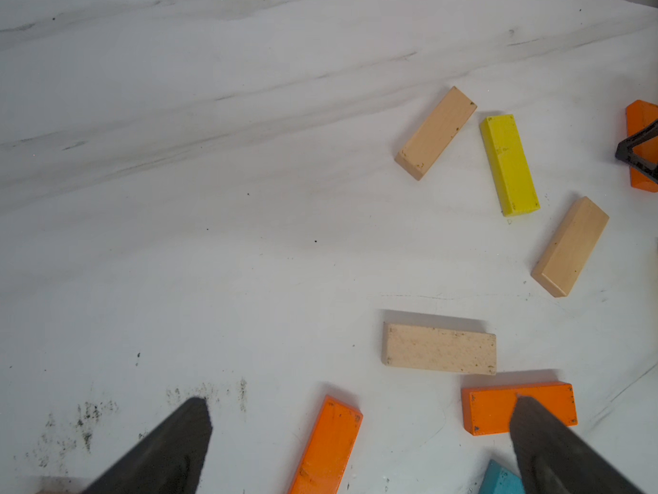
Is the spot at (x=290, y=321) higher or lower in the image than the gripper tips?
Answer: The spot at (x=290, y=321) is higher in the image.
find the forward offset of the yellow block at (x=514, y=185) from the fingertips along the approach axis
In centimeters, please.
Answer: 21.2 cm.
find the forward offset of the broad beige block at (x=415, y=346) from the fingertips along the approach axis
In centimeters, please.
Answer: 11.8 cm.
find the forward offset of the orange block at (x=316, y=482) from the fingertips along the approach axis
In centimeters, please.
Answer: 5.8 cm.
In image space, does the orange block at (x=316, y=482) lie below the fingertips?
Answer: Yes.
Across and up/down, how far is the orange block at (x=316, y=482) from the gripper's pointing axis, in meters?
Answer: To center the orange block at (x=316, y=482) on the tool axis, the gripper moves 0.030 m left and 0.143 m down.
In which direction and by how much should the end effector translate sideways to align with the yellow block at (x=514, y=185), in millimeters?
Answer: Close to 136 mm right.
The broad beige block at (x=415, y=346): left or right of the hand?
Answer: My answer: right.
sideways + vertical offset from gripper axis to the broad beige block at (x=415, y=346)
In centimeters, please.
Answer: The gripper should go 4.0 cm right and 9.1 cm down.
